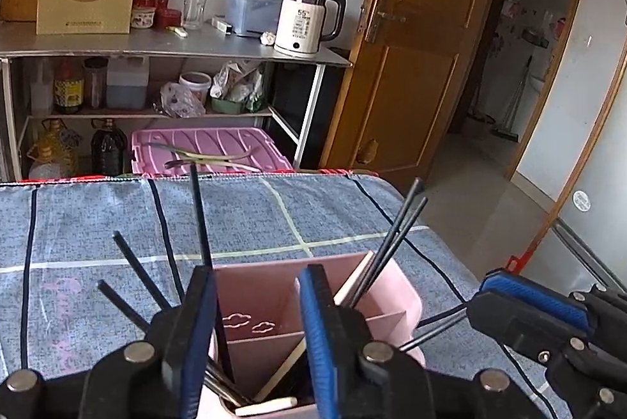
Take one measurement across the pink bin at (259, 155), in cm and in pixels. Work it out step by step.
Actual size ≈ 53.6 cm
Edges: (132, 153), (278, 149)
Size in pixels = √((278 - 132)² + (153 - 149)²) = 146 px
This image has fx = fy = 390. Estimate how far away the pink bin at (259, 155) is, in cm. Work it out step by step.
Distance = focal length · actual size / size in pixels = 390 · 53.6 / 146 = 143.2 cm
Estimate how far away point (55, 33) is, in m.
1.057
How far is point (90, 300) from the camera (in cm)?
35.2
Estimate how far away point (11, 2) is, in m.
1.103
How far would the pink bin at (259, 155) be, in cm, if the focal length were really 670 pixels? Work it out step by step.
Distance = focal length · actual size / size in pixels = 670 · 53.6 / 146 = 246.0 cm
